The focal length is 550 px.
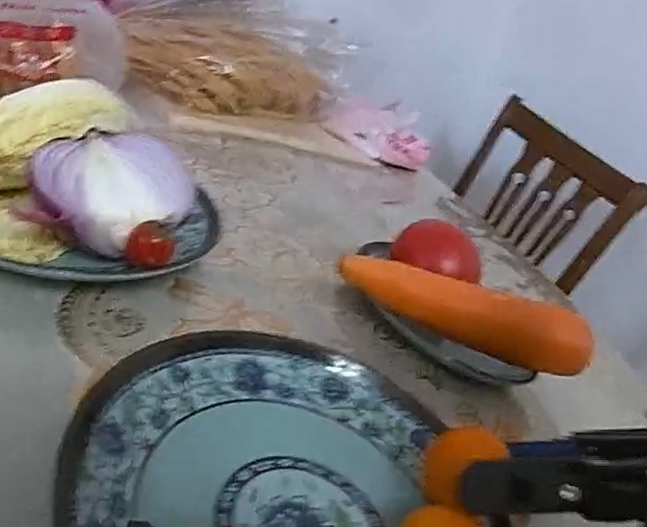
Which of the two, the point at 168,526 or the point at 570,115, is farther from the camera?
the point at 570,115

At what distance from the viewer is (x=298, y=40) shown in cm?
66.2

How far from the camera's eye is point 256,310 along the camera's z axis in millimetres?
289

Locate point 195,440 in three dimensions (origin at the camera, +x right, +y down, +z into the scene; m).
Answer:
(-0.046, 0.063, 0.185)

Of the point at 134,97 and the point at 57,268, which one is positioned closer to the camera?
the point at 57,268

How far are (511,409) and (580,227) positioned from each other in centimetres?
95.1

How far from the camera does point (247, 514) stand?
0.167m

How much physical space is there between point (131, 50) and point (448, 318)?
1.520 ft

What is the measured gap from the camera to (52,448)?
0.161m

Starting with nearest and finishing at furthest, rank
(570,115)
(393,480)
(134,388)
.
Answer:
(134,388), (393,480), (570,115)

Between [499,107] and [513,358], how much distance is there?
57.62 inches

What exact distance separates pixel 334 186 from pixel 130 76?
0.824 feet

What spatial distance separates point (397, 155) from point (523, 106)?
0.664 meters

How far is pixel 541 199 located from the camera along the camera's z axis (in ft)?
3.881

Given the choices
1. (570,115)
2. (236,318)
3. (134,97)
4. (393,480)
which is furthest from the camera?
(570,115)

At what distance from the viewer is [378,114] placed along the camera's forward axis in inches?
27.56

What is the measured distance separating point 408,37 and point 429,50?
8.0cm

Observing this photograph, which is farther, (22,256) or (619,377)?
(619,377)

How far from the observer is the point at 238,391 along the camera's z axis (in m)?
0.215

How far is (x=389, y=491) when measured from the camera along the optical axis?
0.207 m

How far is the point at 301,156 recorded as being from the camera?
588 millimetres

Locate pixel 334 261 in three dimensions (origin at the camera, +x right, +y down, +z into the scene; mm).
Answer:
(8, -1, 386)

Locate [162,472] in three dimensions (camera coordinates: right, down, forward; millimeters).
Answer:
(-53, 69, 166)
